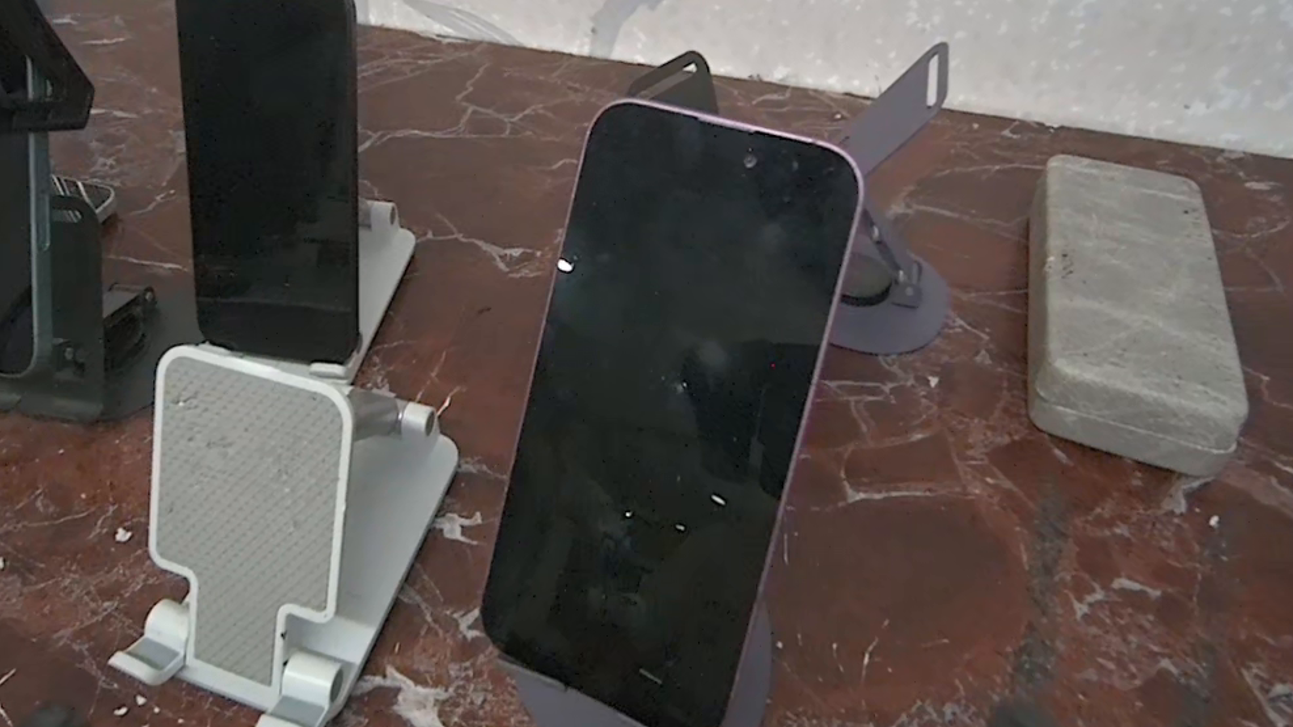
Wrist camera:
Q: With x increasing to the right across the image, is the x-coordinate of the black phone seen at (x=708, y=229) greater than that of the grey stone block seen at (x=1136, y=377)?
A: no
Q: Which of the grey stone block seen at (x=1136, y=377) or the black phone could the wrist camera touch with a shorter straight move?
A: the black phone
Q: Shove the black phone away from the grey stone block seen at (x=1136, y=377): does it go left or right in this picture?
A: left
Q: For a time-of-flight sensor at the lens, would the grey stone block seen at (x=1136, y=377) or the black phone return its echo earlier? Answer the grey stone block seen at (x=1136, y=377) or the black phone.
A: the black phone
